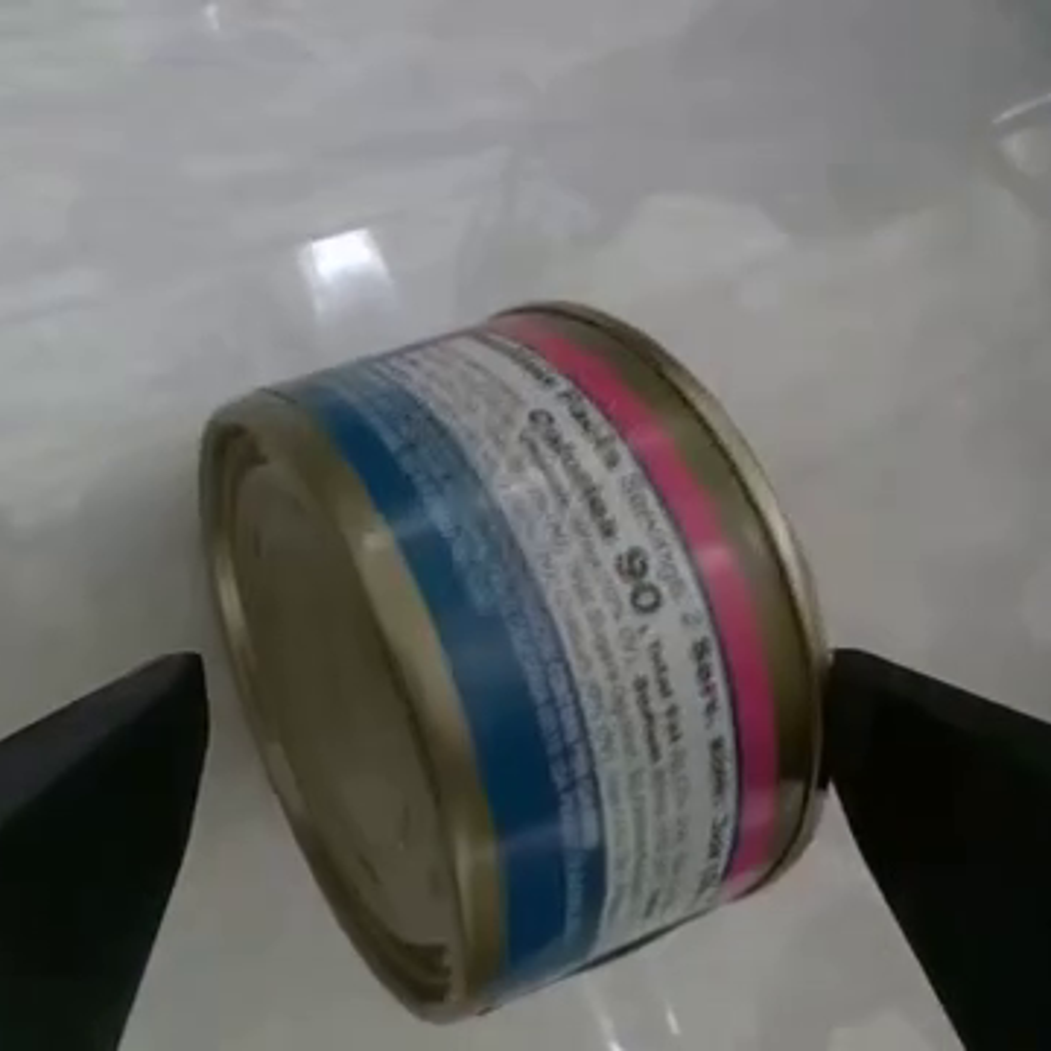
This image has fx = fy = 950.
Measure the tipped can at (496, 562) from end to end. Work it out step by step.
True span ~ 7.2 cm
Endpoints: (418, 341), (634, 946)
Span in the image = sqrt((634 - 418)**2 + (946 - 341)**2) = 642 px
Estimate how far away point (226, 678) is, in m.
0.156
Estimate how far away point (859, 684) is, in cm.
9.6
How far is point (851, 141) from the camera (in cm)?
23.9
